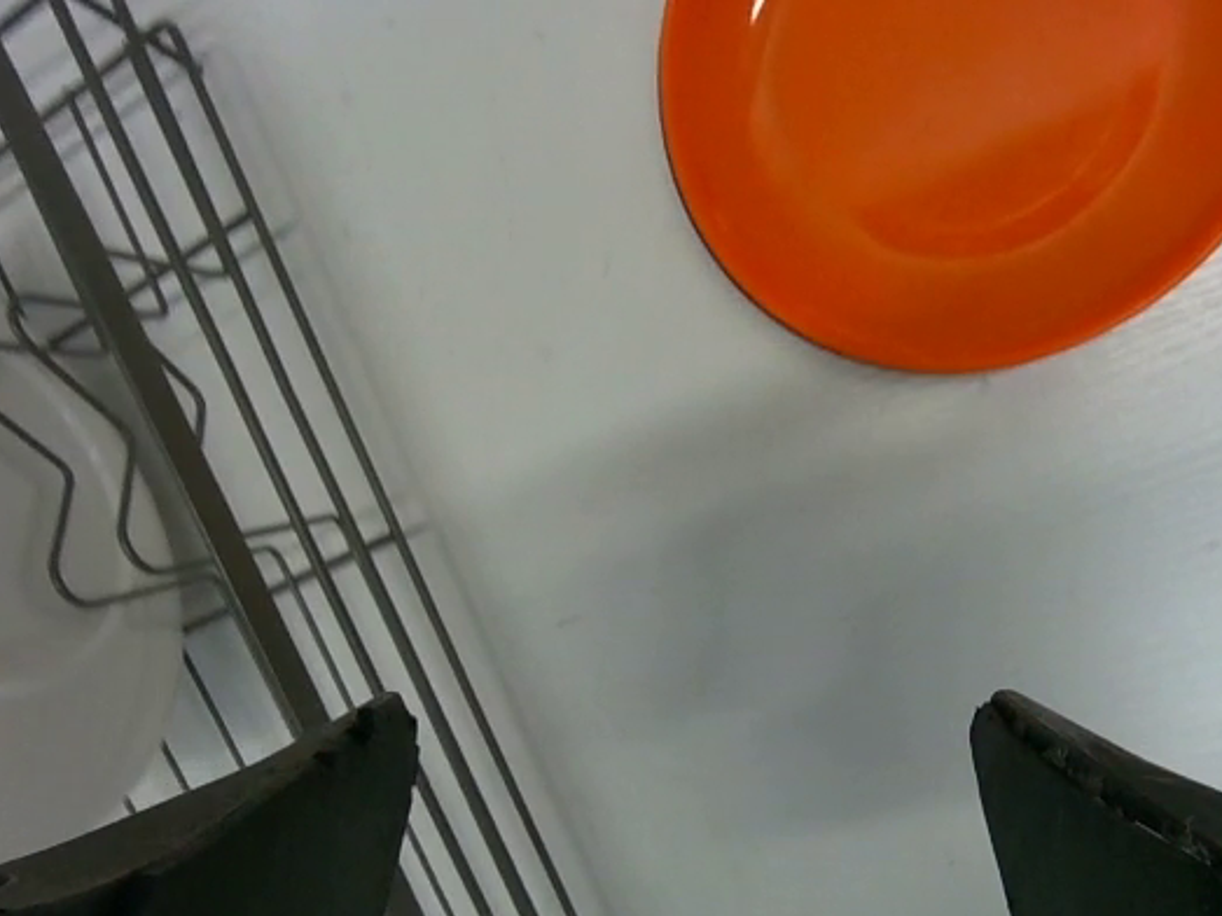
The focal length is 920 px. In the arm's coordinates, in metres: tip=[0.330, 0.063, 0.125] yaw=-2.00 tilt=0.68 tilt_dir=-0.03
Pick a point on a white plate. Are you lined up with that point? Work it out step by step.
White plate: at (61, 690)
Where the gripper would land if lowered straight down: (829, 550)
Error right in the image: about -0.200 m
Error up in the image: about -0.033 m
Image right, in the arm's axes = (cos(yaw), sin(yaw)) = (cos(-2.00), sin(-2.00)) = (-0.416, -0.909)
Image up, in the arm's axes = (-sin(yaw), cos(yaw)) = (0.909, -0.416)
Move = error right * image right + error up * image up = -0.200 * (-0.416, -0.909) + (-0.033) * (0.909, -0.416) = (0.053, 0.196) m
Target = tip + move = (0.330, 0.063) + (0.053, 0.196) = (0.383, 0.259) m
Distance to move = sqrt(0.053^2 + 0.196^2) = 0.203 m
Lined up (within 0.02 m)? 0.203 >= 0.02, so no
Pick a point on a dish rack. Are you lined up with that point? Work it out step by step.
Dish rack: at (295, 590)
Where the gripper would land if lowered straight down: (829, 550)
Error right in the image: about -0.191 m
Error up in the image: about -0.023 m
Image right, in the arm's axes = (cos(yaw), sin(yaw)) = (cos(-2.00), sin(-2.00)) = (-0.416, -0.909)
Image up, in the arm's axes = (-sin(yaw), cos(yaw)) = (0.909, -0.416)
Move = error right * image right + error up * image up = -0.191 * (-0.416, -0.909) + (-0.023) * (0.909, -0.416) = (0.059, 0.183) m
Target = tip + move = (0.330, 0.063) + (0.059, 0.183) = (0.389, 0.246) m
Distance to move = sqrt(0.059^2 + 0.183^2) = 0.192 m
Lined up (within 0.02 m)? 0.192 >= 0.02, so no
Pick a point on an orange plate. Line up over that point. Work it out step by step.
Orange plate: at (942, 185)
Where the gripper would land if lowered straight down: (829, 550)
Error right in the image: about 0.028 m
Error up in the image: about 0.099 m
Image right, in the arm's axes = (cos(yaw), sin(yaw)) = (cos(-2.00), sin(-2.00)) = (-0.416, -0.909)
Image up, in the arm's axes = (-sin(yaw), cos(yaw)) = (0.909, -0.416)
Move = error right * image right + error up * image up = 0.028 * (-0.416, -0.909) + 0.099 * (0.909, -0.416) = (0.078, -0.067) m
Target = tip + move = (0.330, 0.063) + (0.078, -0.067) = (0.408, -0.004) m
Distance to move = sqrt(0.078^2 + (-0.067)^2) = 0.103 m
Already lined up (within 0.02 m)? 0.103 >= 0.02, so no
